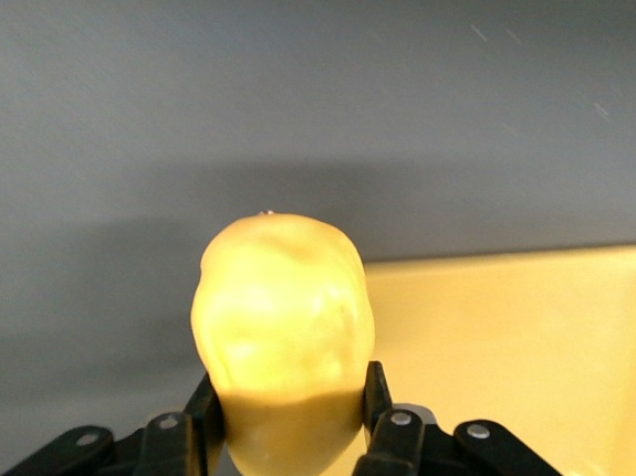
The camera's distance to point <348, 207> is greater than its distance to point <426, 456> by 13 cm.
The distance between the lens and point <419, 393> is 27 cm.
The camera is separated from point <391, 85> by 22 cm.
